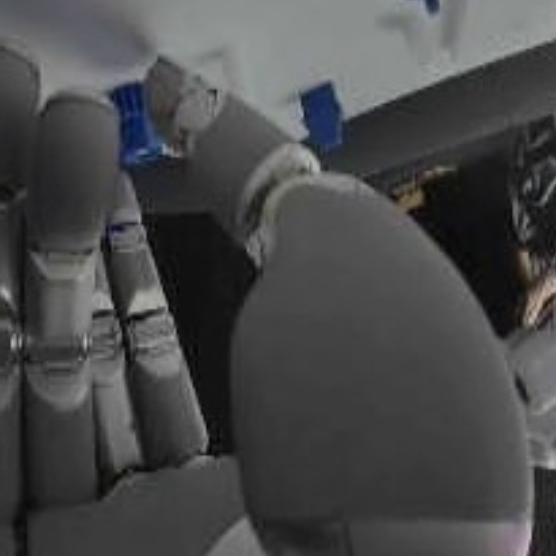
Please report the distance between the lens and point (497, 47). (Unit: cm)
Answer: 17.7cm
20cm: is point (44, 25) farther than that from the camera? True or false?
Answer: false
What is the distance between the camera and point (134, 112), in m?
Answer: 0.117m
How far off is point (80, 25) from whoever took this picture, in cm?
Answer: 8.0cm
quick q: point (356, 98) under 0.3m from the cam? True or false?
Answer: true
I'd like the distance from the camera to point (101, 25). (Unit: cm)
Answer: 8.4cm
